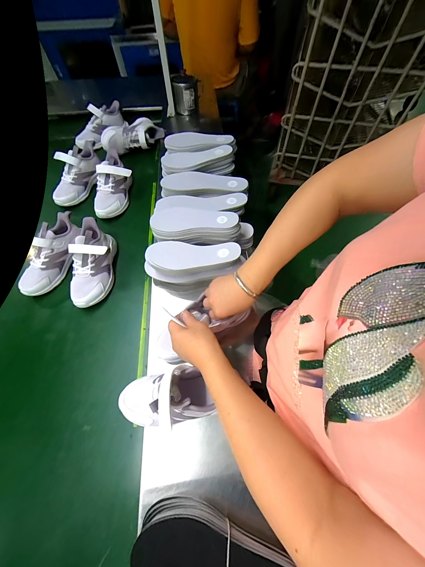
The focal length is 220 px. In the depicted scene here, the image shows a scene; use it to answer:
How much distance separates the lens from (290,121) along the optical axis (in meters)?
1.28

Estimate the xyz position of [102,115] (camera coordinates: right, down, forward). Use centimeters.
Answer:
(-40.5, -61.7, 79.2)

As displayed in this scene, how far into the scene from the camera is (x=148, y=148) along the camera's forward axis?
2.588ft

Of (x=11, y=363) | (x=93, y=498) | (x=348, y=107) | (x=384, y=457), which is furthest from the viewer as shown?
(x=348, y=107)

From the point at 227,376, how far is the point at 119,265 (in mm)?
422

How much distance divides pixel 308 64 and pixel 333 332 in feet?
4.71

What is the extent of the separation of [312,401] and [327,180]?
0.870 feet

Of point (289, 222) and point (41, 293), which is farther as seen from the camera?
point (41, 293)

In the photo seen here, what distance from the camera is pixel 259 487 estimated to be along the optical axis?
0.670 ft

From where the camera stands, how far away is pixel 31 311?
51.9 centimetres

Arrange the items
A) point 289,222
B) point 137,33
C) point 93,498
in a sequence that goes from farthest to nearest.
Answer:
point 137,33 > point 93,498 > point 289,222

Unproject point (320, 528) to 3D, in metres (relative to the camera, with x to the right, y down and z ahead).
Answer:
(0.086, 0.194, 0.171)

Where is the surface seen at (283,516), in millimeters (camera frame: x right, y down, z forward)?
(61, 201, 187)

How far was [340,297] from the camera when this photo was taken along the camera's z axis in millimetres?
194

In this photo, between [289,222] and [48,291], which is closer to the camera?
[289,222]

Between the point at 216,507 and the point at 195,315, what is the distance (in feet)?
0.94

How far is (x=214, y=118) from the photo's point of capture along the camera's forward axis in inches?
39.01

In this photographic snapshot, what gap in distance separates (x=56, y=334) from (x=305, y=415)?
0.52 m

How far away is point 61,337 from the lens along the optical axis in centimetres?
47.9

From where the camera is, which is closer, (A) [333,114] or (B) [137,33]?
(A) [333,114]

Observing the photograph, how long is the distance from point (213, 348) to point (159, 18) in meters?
0.97

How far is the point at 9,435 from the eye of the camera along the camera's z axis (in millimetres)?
382

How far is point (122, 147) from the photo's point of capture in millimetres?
769
